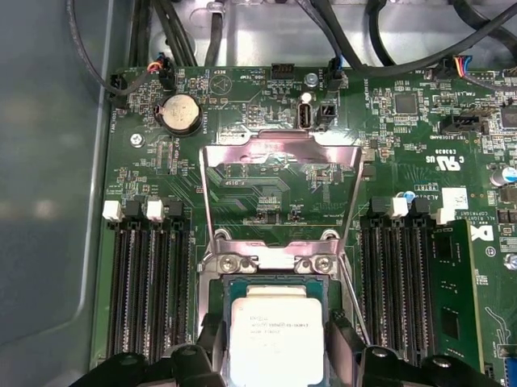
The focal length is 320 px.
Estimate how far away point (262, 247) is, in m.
0.158
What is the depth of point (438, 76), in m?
0.176
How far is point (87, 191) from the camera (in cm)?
15.8
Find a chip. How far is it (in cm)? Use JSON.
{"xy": [406, 105], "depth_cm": 17.6}
